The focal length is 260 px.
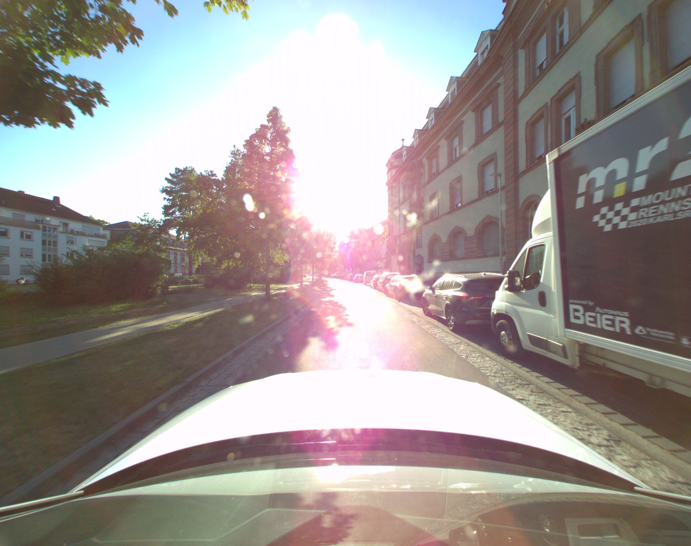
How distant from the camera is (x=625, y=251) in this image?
7.97ft

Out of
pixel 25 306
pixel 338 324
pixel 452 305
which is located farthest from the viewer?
pixel 25 306

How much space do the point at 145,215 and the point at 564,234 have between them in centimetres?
6802

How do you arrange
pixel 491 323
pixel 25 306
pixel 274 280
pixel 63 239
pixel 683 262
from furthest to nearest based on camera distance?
pixel 63 239 > pixel 274 280 > pixel 25 306 > pixel 491 323 > pixel 683 262

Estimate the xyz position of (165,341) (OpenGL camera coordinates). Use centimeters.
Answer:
(-386, -145, -541)

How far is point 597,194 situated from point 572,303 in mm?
1230

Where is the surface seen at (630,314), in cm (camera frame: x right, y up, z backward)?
(261, -39, -241)

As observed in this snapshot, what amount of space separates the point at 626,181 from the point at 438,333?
16.2 ft

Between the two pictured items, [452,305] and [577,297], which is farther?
[452,305]

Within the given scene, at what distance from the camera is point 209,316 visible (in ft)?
27.9

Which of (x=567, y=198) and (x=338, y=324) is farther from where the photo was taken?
(x=338, y=324)

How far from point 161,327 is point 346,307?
7.01 metres

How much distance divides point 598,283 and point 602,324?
42 cm

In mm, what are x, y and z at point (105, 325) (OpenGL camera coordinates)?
(-6958, -1505, -7353)

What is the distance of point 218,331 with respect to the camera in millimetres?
6526

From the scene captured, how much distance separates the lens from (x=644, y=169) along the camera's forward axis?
223cm

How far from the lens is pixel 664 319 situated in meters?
2.14

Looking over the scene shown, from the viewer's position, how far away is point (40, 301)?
31.8ft

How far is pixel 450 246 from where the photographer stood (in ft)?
75.2

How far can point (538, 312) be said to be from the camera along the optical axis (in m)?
3.85

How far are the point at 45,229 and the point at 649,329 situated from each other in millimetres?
73015

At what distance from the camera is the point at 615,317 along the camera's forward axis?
2.53m

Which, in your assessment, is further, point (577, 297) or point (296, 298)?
point (296, 298)
